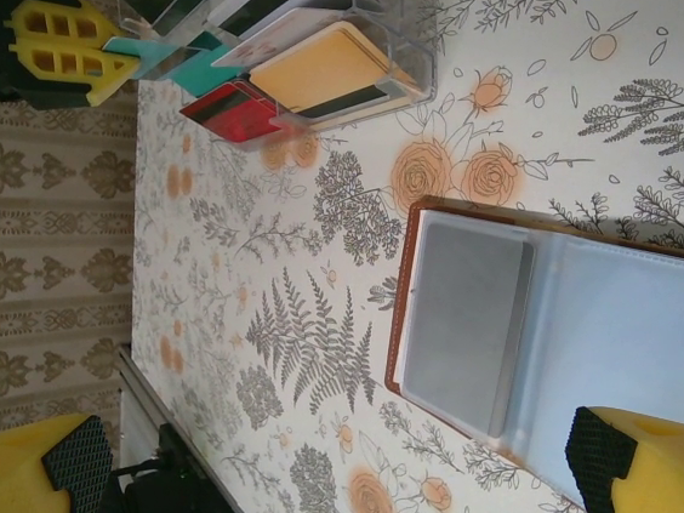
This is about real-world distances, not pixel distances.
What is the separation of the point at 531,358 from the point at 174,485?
41.7cm

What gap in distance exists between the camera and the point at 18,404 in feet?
2.152

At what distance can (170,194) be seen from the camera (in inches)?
20.77

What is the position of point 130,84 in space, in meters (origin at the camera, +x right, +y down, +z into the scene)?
(-0.299, -0.243, 0.657)

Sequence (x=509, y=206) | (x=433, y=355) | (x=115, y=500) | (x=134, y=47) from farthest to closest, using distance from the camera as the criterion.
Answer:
(x=115, y=500)
(x=134, y=47)
(x=433, y=355)
(x=509, y=206)

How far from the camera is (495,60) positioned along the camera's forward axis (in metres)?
0.207

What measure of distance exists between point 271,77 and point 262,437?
0.278m

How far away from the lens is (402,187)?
0.833 ft

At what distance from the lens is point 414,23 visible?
0.791 feet

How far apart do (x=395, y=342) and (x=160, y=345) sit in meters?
0.412

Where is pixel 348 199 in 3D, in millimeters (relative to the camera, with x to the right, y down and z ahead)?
(4, -35, 289)

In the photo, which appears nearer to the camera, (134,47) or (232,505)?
(134,47)

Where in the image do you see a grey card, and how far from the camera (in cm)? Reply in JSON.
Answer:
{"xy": [462, 314], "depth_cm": 21.4}

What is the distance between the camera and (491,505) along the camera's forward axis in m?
0.219

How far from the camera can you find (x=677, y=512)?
68 millimetres

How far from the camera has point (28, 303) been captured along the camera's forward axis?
0.637m

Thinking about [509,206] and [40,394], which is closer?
[509,206]

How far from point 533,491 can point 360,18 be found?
21.8 centimetres
